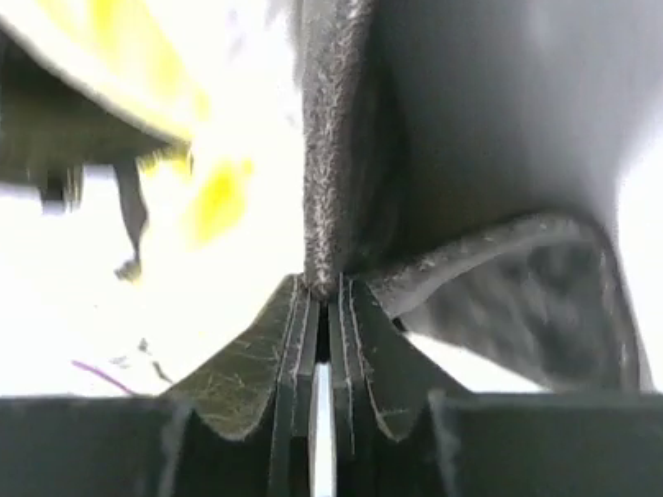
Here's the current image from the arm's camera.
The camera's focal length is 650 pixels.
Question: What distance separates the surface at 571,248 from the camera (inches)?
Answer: roughly 8.5 inches

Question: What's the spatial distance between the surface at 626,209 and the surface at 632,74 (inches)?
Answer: roughly 1.8 inches

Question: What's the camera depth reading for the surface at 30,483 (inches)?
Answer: roughly 1.2 inches

